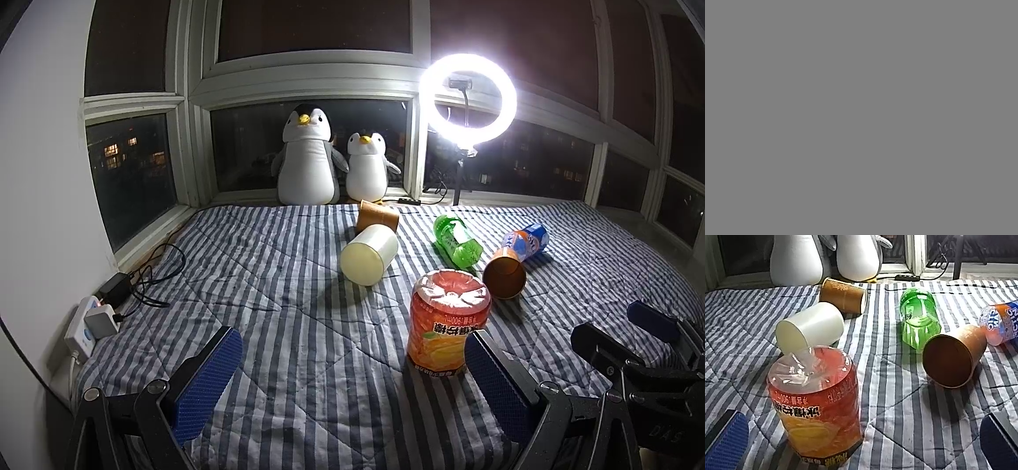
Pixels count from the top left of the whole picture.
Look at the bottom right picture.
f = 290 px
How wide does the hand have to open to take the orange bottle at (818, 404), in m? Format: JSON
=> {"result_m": 0.076}
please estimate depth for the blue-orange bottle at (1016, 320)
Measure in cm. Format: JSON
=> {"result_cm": 41.0}
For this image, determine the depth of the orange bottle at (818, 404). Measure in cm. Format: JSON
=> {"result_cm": 23.1}
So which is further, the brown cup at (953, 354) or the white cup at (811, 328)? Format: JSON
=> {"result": "white cup"}
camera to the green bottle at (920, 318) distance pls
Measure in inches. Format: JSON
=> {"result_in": 16.8}
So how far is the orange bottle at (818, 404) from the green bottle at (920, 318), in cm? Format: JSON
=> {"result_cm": 24.4}
